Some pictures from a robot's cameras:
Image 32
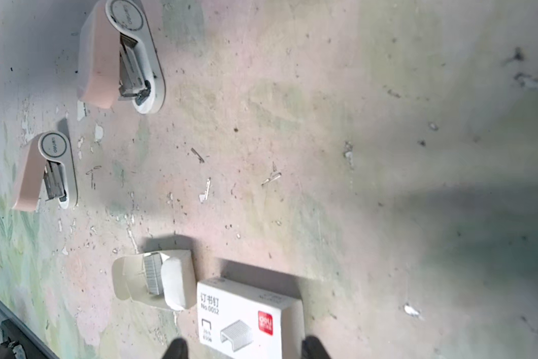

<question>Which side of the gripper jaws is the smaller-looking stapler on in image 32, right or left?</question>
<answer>left</answer>
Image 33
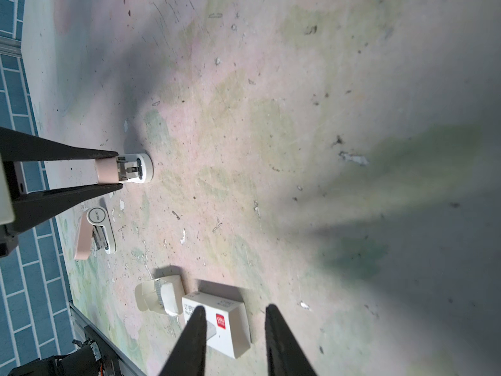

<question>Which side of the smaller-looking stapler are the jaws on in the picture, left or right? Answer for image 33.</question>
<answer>right</answer>
